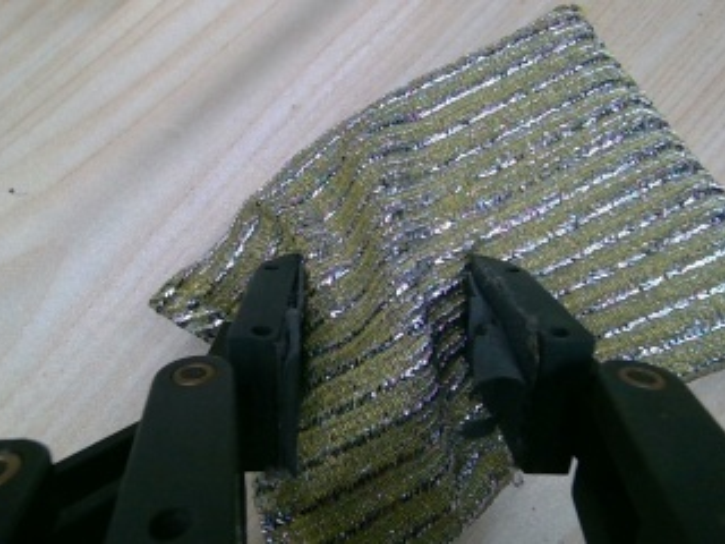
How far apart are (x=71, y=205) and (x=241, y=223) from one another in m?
0.050

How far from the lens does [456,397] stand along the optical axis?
9.1 cm

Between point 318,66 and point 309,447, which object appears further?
point 318,66

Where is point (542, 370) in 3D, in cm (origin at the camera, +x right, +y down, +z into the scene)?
(2.5, 1.4, 7.0)

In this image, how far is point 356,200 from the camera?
0.098m

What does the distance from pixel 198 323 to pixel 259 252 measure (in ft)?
0.065

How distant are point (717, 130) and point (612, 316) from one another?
6.9 cm

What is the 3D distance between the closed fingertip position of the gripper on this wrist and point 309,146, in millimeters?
45

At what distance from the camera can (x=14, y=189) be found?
12.2 centimetres

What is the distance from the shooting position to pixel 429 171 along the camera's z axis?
0.329 feet

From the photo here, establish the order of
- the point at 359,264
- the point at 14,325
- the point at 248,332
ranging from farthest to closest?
the point at 14,325
the point at 359,264
the point at 248,332

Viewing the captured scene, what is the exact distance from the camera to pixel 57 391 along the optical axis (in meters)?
0.114

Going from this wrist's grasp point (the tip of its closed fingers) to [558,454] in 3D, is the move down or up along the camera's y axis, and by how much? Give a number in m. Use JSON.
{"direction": "down", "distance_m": 0.020}

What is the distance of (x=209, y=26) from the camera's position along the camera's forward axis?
131 mm

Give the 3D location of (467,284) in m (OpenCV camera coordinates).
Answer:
(0.020, 0.002, 0.092)

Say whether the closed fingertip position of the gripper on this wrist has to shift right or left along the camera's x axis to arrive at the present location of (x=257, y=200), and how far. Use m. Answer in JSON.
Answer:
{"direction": "left", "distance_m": 0.028}

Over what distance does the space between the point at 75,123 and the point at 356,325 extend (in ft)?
0.313

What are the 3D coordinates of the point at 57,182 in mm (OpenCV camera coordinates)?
(-78, -23, 123)

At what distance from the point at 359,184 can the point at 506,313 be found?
0.126 feet

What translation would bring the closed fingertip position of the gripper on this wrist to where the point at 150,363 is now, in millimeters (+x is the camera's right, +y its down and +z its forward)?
(-56, 14, 1)

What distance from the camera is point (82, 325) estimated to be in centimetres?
11.7

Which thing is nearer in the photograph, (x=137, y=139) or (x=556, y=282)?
(x=556, y=282)

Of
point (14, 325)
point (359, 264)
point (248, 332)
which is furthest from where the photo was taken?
point (14, 325)

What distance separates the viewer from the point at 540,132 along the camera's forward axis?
10.2 cm

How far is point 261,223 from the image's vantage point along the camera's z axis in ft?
0.335

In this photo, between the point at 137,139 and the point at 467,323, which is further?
the point at 137,139

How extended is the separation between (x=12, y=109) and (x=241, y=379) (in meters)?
0.109
